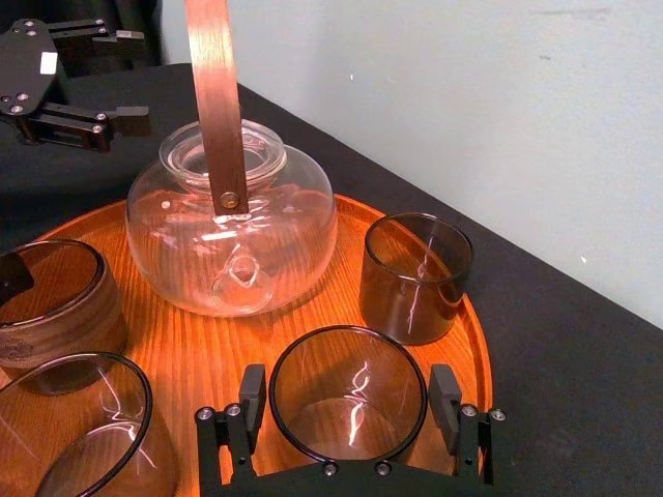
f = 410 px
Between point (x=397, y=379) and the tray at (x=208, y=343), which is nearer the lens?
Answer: point (x=397, y=379)
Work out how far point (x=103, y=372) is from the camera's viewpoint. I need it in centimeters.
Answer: 18.4 cm
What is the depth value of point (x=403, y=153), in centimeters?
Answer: 43.9 cm
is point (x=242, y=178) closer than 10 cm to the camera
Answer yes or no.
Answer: no
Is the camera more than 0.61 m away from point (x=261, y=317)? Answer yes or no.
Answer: no
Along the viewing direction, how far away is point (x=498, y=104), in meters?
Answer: 0.332 m
